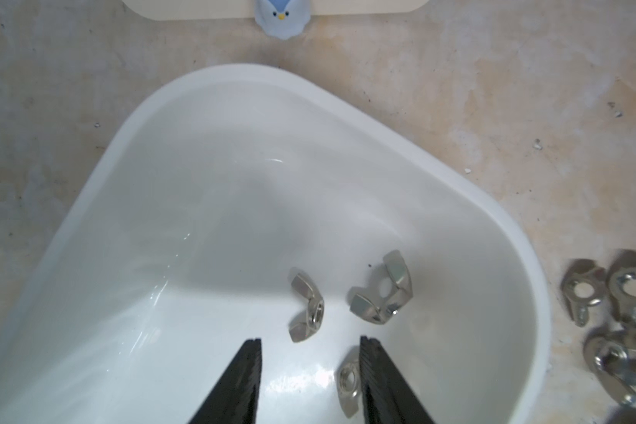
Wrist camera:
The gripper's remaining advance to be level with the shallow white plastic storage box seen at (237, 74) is 3.4 cm.
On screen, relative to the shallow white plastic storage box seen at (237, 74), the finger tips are lower.
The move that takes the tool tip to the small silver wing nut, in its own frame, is 1.7 cm to the right, 6.0 cm down and 2.3 cm forward.
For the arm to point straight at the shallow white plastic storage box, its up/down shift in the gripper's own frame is 8.6 cm up.
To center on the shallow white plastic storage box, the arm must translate left.
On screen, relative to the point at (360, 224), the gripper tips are lower.
